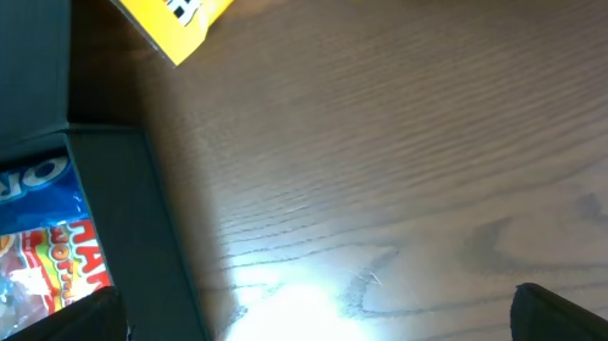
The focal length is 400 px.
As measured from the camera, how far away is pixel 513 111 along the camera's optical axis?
0.836 ft

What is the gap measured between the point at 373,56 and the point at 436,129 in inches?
2.52

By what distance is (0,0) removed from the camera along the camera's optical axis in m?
0.236

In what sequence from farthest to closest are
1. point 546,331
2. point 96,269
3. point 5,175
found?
point 96,269 > point 5,175 > point 546,331

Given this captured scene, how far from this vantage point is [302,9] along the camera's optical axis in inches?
10.20

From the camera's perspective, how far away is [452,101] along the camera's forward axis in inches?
10.14

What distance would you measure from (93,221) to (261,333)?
5.87 inches

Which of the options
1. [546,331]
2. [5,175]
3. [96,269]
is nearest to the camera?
[546,331]

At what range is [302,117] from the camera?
0.268 m

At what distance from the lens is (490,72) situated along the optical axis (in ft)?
0.831

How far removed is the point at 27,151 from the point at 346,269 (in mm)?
212

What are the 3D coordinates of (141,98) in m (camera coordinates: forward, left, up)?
(0.276, 0.112, 0.050)

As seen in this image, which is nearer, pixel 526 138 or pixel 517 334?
pixel 517 334

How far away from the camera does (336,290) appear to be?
0.281 meters

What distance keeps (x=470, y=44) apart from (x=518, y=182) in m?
0.096

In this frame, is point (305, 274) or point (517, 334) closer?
point (517, 334)

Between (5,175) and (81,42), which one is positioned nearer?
(5,175)

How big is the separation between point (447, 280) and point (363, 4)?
0.642 ft

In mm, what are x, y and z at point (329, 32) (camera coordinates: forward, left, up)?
(260, -17, 91)

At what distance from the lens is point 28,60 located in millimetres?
215

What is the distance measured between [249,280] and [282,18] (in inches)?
7.21

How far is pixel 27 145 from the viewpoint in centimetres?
21.6

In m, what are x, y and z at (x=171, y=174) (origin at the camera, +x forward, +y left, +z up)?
(0.281, 0.094, -0.003)
